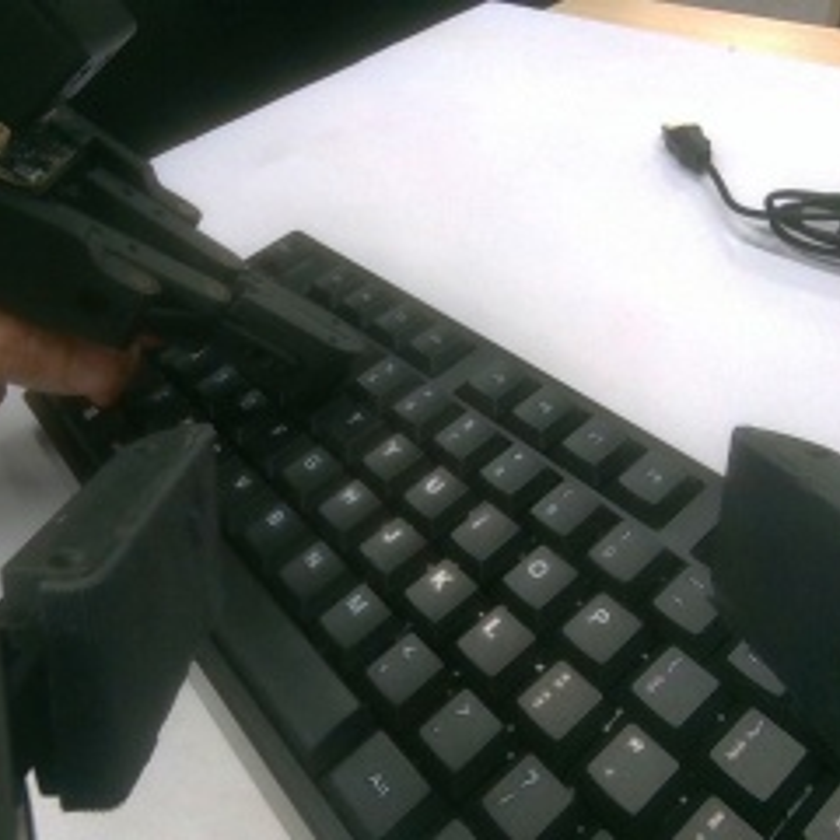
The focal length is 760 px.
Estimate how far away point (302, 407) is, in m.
0.237
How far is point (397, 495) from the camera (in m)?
0.209
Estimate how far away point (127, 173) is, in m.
0.226
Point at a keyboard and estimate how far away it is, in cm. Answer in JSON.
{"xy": [484, 673], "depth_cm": 16.5}
